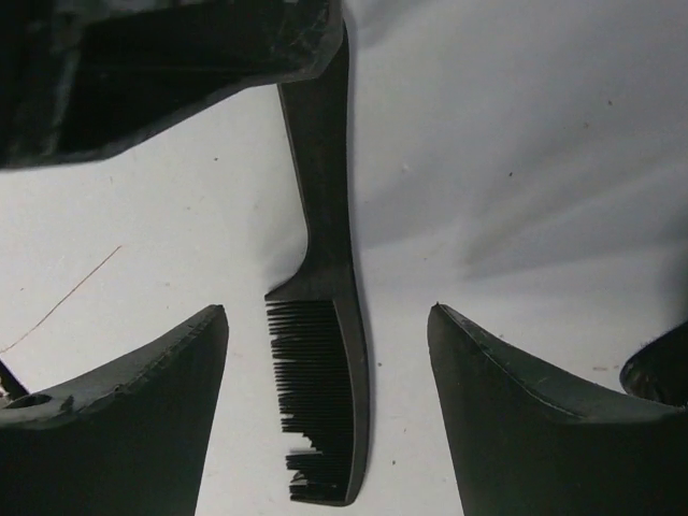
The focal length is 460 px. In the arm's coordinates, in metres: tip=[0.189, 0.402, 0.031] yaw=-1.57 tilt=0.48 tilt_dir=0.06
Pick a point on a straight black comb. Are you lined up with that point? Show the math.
Straight black comb: pixel (313, 303)
Where the gripper would land: (328, 293)
Gap right in the image ≈ -0.005 m
Gap up in the image ≈ -0.004 m
Image right, in the arm's axes = (cos(yaw), sin(yaw)) = (cos(-1.57), sin(-1.57)) = (0.001, -1.000)
Image up, in the arm's axes = (-sin(yaw), cos(yaw)) = (1.000, 0.001)
Move = gap right × image right + gap up × image up = -0.005 × (0.001, -1.000) + (-0.004) × (1.000, 0.001) = (-0.004, 0.005) m
New position = tip + move = (0.189, 0.402) + (-0.004, 0.005) = (0.185, 0.407) m
Length of the move = √((-0.004)² + 0.005²) = 0.006 m
Lined up (within 0.02 m)? 0.006 < 0.02, so yes
